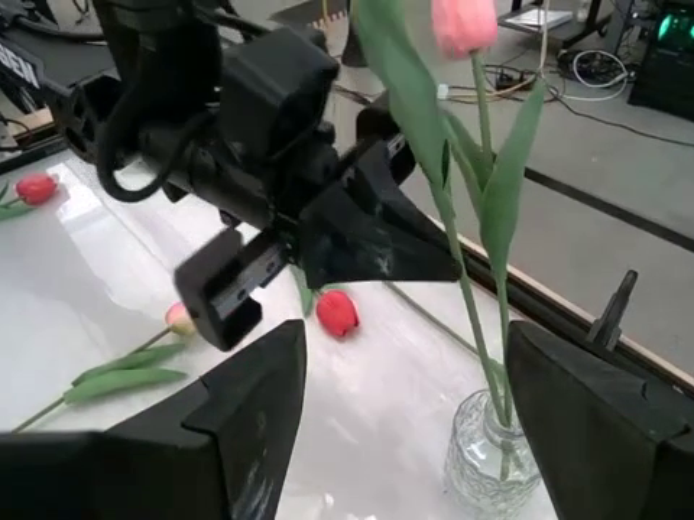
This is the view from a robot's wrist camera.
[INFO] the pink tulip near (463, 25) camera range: 22 cm
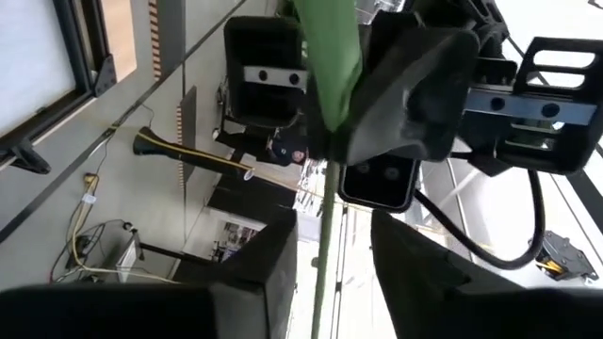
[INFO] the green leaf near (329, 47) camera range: 9 cm
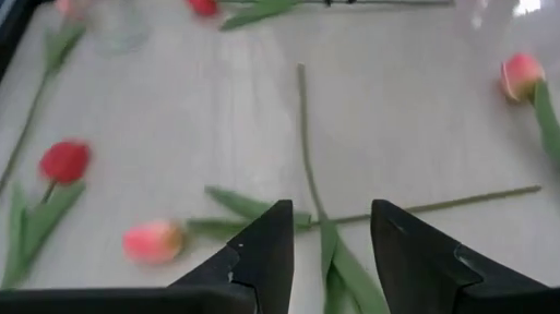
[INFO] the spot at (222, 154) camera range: 34 cm
